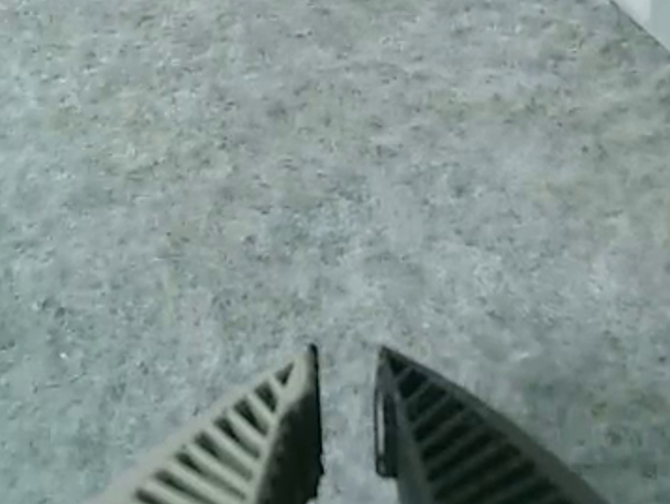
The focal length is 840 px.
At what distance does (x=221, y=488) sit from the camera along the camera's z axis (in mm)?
98

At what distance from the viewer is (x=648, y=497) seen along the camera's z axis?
17.6 centimetres

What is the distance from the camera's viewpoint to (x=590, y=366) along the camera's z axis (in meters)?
0.192

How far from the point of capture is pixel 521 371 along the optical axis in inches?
7.66

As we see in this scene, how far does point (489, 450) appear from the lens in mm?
102

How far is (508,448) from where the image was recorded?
101 millimetres

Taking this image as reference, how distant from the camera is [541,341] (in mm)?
197
